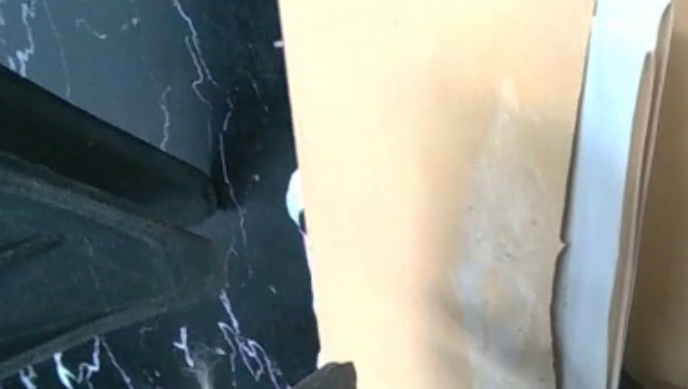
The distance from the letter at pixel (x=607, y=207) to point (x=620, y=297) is 1.7cm.
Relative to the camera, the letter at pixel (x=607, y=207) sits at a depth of 13.3cm.
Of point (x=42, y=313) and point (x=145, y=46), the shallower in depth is point (x=42, y=313).
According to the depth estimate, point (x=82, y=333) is 18.6cm from the camera.
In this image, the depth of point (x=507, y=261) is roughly 16.1cm.
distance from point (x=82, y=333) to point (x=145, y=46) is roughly 8.2cm
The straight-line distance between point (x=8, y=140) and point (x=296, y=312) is 8.1cm.
